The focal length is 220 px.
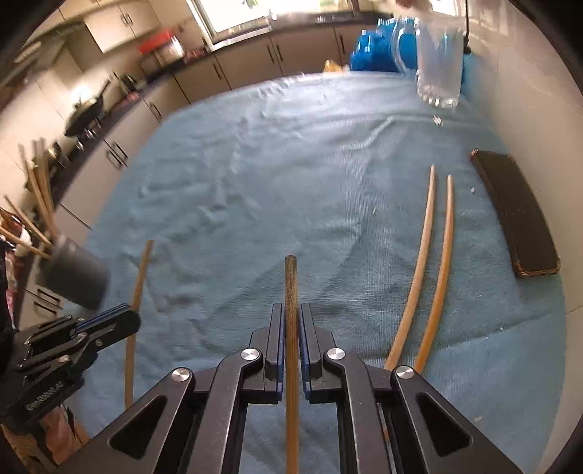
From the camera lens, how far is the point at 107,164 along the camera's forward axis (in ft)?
2.552

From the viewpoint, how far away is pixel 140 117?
0.905 meters

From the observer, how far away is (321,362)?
0.251ft

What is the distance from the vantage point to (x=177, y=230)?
238 mm

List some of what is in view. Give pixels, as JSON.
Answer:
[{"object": "dark flat case", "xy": [517, 215]}, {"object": "glass mug", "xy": [439, 66]}, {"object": "dark grey utensil holder", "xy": [75, 277]}, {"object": "blue bag", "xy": [379, 51]}]

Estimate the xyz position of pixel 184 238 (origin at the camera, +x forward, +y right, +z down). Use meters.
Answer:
(0.229, -0.113, -0.015)

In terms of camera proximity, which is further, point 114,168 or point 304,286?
point 114,168

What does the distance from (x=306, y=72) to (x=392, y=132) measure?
123.0 centimetres

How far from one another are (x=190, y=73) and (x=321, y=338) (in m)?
1.710

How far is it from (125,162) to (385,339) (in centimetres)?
130.2

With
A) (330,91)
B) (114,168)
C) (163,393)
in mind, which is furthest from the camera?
(114,168)

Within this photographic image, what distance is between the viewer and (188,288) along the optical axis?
0.197m

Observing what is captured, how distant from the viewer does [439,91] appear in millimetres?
231

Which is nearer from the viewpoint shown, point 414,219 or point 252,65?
point 414,219

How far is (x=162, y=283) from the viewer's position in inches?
8.19

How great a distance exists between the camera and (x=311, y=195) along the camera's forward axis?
0.211m

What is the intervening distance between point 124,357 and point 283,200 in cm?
24.4

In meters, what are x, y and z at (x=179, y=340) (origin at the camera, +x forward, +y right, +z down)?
(0.174, -0.097, 0.079)
